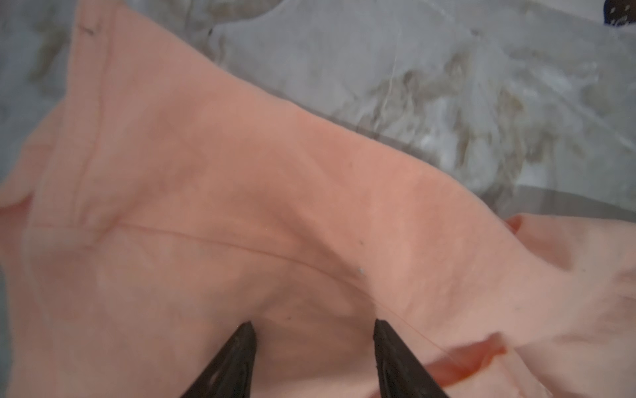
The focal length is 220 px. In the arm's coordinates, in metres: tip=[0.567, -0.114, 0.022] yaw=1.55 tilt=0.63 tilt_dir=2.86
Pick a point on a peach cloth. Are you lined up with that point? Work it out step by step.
Peach cloth: pixel (195, 210)
Where the gripper would land if lowered vertically: (309, 332)
Offset right in the image ≈ -0.050 m
Offset up in the image ≈ 0.050 m
Image right, in the arm's axes = (cos(yaw), sin(yaw)) = (cos(1.55), sin(1.55)) = (0.021, 1.000)
Image up, in the arm's axes = (-sin(yaw), cos(yaw)) = (-1.000, 0.021)
Move = offset right × image right + offset up × image up = -0.050 × (0.021, 1.000) + 0.050 × (-1.000, 0.021) = (-0.051, -0.049) m
Goal = tip + move = (0.567, -0.114) + (-0.051, -0.049) = (0.516, -0.163) m
Length of the move = √((-0.051)² + (-0.049)²) = 0.071 m
Lined up (within 0.02 m)? 0.071 ≥ 0.02, so no
